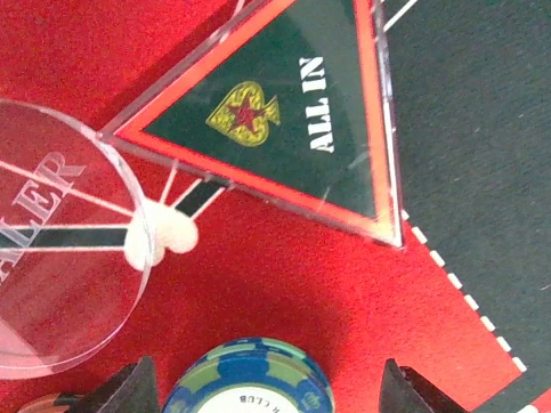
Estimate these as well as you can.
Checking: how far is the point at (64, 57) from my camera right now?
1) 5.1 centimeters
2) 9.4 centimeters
2)
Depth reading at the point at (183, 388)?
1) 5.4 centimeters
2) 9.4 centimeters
2)
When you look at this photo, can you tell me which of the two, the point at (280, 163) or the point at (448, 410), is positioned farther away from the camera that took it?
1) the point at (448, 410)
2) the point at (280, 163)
2)
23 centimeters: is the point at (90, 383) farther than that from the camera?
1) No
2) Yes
1)
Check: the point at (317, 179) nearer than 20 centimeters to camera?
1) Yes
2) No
1)
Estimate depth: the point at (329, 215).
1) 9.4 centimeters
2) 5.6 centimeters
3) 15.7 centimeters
1)
